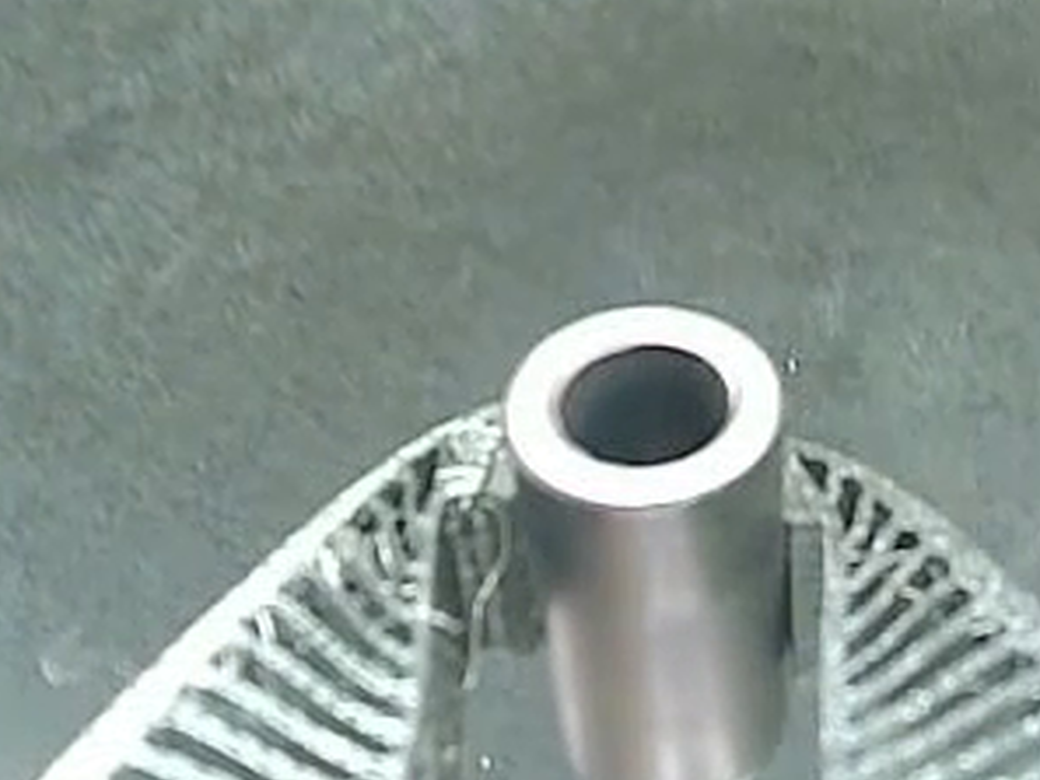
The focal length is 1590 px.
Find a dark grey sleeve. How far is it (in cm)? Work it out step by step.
Position in the image: (646, 571)
Endpoints: (512, 557), (789, 557)
Size in pixels = 789 − 512 = 277 px
Real size ≈ 2.1 cm
Depth = focal length × real size ÷ size in pixels = 1590 × 2.1 ÷ 277 = 12.1 cm
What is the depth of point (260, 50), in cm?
31.7
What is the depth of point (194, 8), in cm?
32.0
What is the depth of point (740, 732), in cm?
12.9
